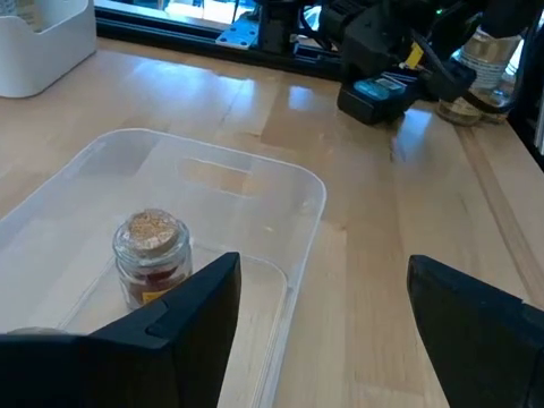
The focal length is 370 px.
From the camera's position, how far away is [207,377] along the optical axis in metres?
0.077

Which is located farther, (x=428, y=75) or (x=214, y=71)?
(x=214, y=71)

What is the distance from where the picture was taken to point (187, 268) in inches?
8.11

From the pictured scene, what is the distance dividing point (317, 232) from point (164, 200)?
12.8cm

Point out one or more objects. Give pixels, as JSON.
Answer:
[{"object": "clear tray", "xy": [291, 204]}]

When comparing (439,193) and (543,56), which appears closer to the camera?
(439,193)

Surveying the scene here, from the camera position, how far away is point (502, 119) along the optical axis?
0.491 m

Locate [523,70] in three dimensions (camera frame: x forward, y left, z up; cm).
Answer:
(47.2, -33.1, 17.6)

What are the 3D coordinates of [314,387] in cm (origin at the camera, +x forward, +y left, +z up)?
(20.3, -2.4, -10.3)

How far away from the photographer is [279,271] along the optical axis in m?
0.261

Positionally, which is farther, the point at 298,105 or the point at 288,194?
the point at 298,105

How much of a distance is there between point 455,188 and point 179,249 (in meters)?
0.293

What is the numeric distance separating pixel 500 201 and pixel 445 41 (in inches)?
6.99

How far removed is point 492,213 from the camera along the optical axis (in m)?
0.342

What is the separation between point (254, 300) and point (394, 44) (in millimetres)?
268

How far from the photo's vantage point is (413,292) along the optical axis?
0.100m

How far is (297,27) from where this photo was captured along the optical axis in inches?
20.54

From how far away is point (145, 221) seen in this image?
0.196 m
